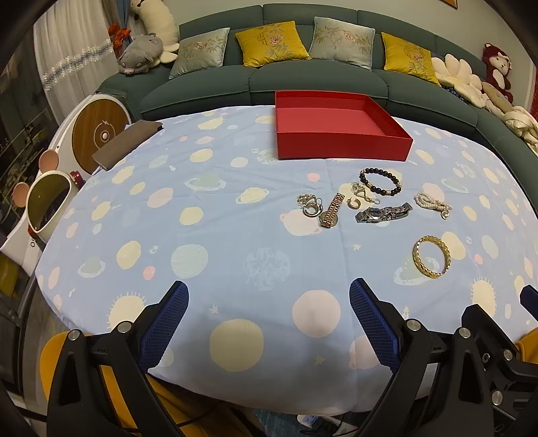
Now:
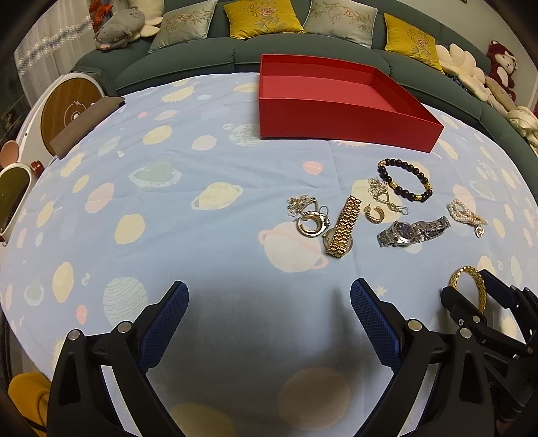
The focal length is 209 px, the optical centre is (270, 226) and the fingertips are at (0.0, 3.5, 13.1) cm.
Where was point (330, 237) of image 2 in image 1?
[323, 216]
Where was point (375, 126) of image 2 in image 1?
[358, 146]
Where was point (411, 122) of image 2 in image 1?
[384, 140]
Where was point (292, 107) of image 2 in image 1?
[298, 138]
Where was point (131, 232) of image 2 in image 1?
[192, 217]
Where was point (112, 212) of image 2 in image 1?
[174, 207]
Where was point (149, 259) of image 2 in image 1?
[208, 232]
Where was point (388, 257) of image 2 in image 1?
[363, 229]
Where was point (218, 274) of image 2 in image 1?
[255, 238]
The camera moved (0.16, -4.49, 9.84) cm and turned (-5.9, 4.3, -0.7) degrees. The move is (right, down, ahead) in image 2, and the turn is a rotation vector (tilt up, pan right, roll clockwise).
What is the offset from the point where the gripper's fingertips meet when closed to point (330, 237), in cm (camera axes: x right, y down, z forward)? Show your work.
Same point in image 1: (323, 216)
Lens distortion: small
Without the rotation = (323, 216) rotated by (5.9, -4.3, 0.7) degrees = (307, 195)
Disparity in y = 195 - 237 = -42 px
Pixels from centre = 195 - 226 = -31 px
Depth = (focal length * move down - pixels from centre * move ahead) / disparity = (209 * (-4.49) - (-31) * 9.84) / (-42) = (-938.41 - (-305.04)) / (-42) = -633.37 / (-42) = 15.1 cm
Right of the camera: about 4.5 cm
Down from the camera: about 0.9 cm
Offset = (right, down, depth) - fingertips = (4.5, 0.9, 15.1) - (0.0, 3.5, 13.1) = (4.5, -2.6, 2.0) cm
Between the fingers? no
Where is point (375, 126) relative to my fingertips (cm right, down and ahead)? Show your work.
Same point in image 1: (358, 146)
Lens distortion: too large to triangulate
Depth by eye: about 19.5 cm
Right of the camera: about 11.9 cm
Down from the camera: about -11.3 cm
Offset = (right, down, depth) - fingertips = (11.9, -11.3, 19.5) - (0.0, 3.5, 13.1) = (11.9, -14.8, 6.4) cm
Between the fingers? no
